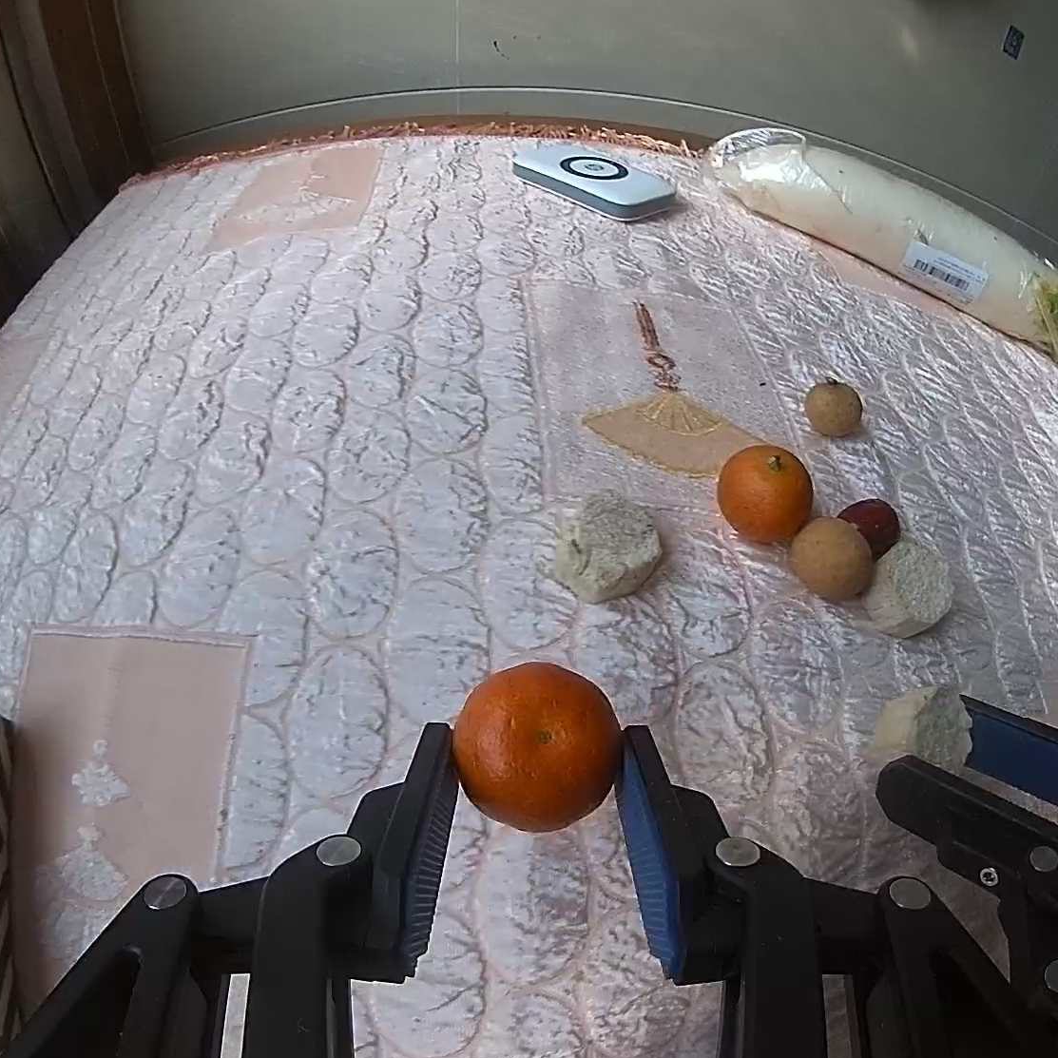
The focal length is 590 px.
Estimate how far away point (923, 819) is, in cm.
10.7
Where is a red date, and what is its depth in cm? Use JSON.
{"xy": [874, 524], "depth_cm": 18.0}
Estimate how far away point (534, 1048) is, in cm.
12.1
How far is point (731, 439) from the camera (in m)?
0.21
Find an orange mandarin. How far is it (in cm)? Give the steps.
Pixel: (538, 745)
Edge pixels: (457, 715), (615, 778)
Span in pixels = √((615 - 457)² + (778 - 715)²) = 170 px
True span ≈ 3.3 cm
Distance from the camera = focal length × true span / span in pixels = 590 × 3.3 / 170 = 11.5 cm
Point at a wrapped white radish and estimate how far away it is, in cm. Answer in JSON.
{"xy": [912, 241], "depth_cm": 25.4}
